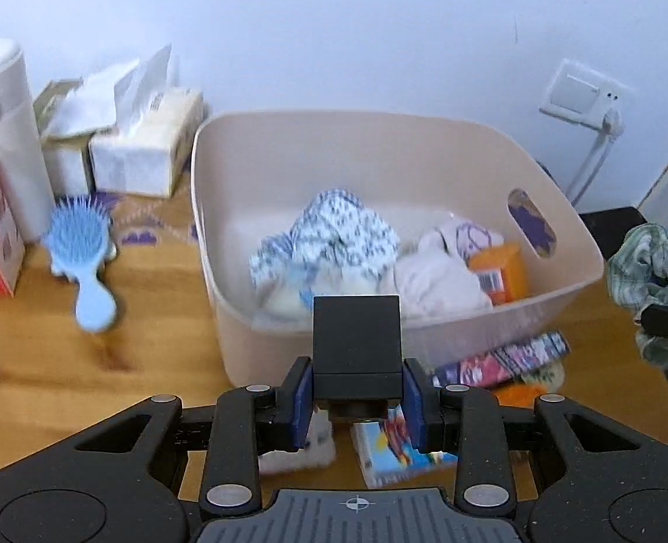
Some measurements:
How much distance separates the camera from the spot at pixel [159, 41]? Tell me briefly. It's 38.1 centimeters away.
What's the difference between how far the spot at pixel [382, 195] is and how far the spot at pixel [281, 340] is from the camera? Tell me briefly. by 20.6 centimeters
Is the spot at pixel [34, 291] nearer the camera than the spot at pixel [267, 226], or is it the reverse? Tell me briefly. That's the spot at pixel [34, 291].
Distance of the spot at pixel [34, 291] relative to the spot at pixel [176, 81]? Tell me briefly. 25.9 centimeters
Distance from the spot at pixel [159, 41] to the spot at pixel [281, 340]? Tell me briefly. 35.7 centimeters
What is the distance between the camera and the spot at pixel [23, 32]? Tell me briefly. Estimated at 32.2 centimeters.
